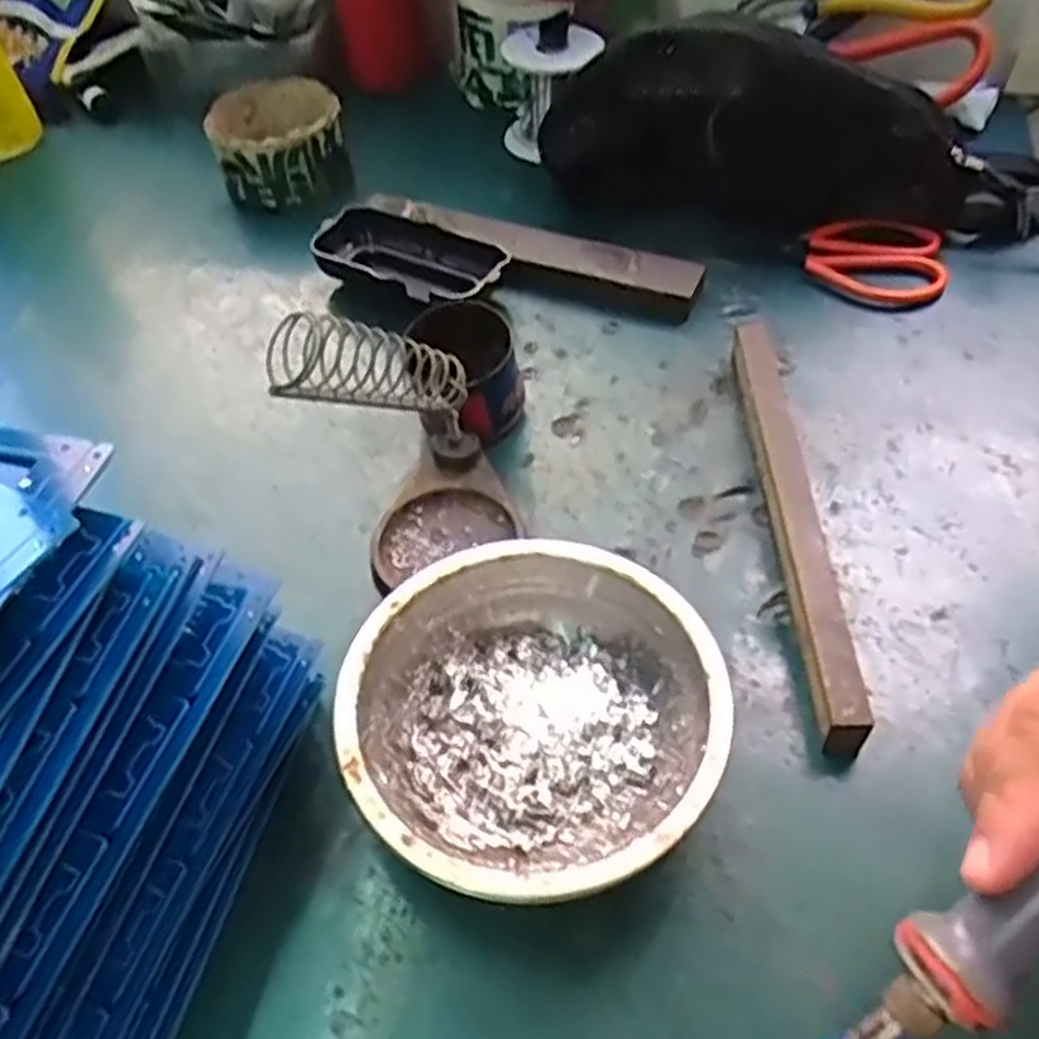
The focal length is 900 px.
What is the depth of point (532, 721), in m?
0.29
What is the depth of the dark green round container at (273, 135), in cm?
57.3
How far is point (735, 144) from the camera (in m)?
0.48
